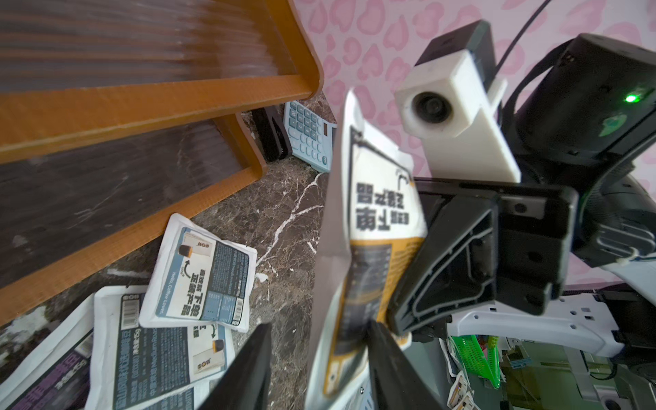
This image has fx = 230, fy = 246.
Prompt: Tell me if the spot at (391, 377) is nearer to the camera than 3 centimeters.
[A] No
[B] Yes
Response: A

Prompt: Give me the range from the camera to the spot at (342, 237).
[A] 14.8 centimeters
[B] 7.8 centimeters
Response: B

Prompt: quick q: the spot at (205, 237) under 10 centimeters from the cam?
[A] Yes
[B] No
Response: B

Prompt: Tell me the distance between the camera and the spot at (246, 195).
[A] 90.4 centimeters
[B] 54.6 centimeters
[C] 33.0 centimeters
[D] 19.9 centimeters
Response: C

